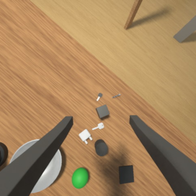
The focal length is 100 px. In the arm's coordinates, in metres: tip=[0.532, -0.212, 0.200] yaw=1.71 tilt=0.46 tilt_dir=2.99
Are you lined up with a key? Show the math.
Key: pixel (99, 126)
Where the gripper would land: (91, 118)
Gap right in the image ≈ 0.032 m
Gap up in the image ≈ -0.035 m
Image right, in the arm's axes = (cos(yaw), sin(yaw)) = (cos(1.71), sin(1.71)) = (-0.139, 0.990)
Image up, in the arm's axes = (-sin(yaw), cos(yaw)) = (-0.990, -0.139)
Move = gap right × image right + gap up × image up = 0.032 × (-0.139, 0.990) + (-0.035) × (-0.990, -0.139) = (0.030, 0.037) m
New position = tip + move = (0.532, -0.212) + (0.030, 0.037) = (0.562, -0.175) m
Length of the move = √(0.030² + 0.037²) = 0.048 m
Lined up (within 0.02 m)? 0.048 ≥ 0.02, so no
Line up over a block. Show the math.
Block: pixel (102, 111)
Where the gripper would land: (91, 118)
Gap right in the image ≈ 0.041 m
Gap up in the image ≈ 0.026 m
Image right, in the arm's axes = (cos(yaw), sin(yaw)) = (cos(1.71), sin(1.71)) = (-0.139, 0.990)
Image up, in the arm's axes = (-sin(yaw), cos(yaw)) = (-0.990, -0.139)
Move = gap right × image right + gap up × image up = 0.041 × (-0.139, 0.990) + 0.026 × (-0.990, -0.139) = (-0.031, 0.037) m
New position = tip + move = (0.532, -0.212) + (-0.031, 0.037) = (0.501, -0.175) m
Length of the move = √((-0.031)² + 0.037²) = 0.048 m
Already lined up (within 0.02 m)? 0.048 ≥ 0.02, so no
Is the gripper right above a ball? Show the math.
Ball: pixel (80, 178)
Where the gripper would land: (91, 118)
Gap right in the image ≈ -0.037 m
Gap up in the image ≈ -0.190 m
Image right, in the arm's axes = (cos(yaw), sin(yaw)) = (cos(1.71), sin(1.71)) = (-0.139, 0.990)
Image up, in the arm's axes = (-sin(yaw), cos(yaw)) = (-0.990, -0.139)
Move = gap right × image right + gap up × image up = -0.037 × (-0.139, 0.990) + (-0.190) × (-0.990, -0.139) = (0.193, -0.010) m
New position = tip + move = (0.532, -0.212) + (0.193, -0.010) = (0.725, -0.222) m
Length of the move = √(0.193² + (-0.010)²) = 0.193 m
Lined up (within 0.02 m)? 0.193 ≥ 0.02, so no
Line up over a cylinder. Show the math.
Cylinder: pixel (101, 148)
Where the gripper would land: (91, 118)
Gap right in the image ≈ 0.032 m
Gap up in the image ≈ -0.104 m
Image right, in the arm's axes = (cos(yaw), sin(yaw)) = (cos(1.71), sin(1.71)) = (-0.139, 0.990)
Image up, in the arm's axes = (-sin(yaw), cos(yaw)) = (-0.990, -0.139)
Move = gap right × image right + gap up × image up = 0.032 × (-0.139, 0.990) + (-0.104) × (-0.990, -0.139) = (0.099, 0.046) m
New position = tip + move = (0.532, -0.212) + (0.099, 0.046) = (0.631, -0.166) m
Length of the move = √(0.099² + 0.046²) = 0.109 m
Already lined up (within 0.02 m)? 0.109 ≥ 0.02, so no
